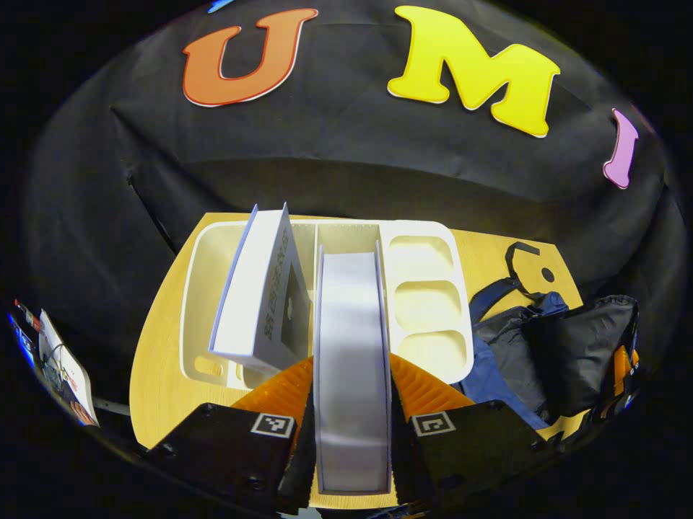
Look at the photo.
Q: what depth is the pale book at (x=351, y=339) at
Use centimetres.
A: Maybe 12.2 cm.
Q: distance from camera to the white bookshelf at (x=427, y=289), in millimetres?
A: Roughly 271 mm.
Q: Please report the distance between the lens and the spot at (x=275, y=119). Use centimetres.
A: The depth is 34.9 cm.
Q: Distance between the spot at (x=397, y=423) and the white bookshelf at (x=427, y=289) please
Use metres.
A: About 0.221 m.
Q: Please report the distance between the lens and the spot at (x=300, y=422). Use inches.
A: The depth is 2.6 in.
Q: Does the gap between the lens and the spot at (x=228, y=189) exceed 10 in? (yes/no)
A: Yes.
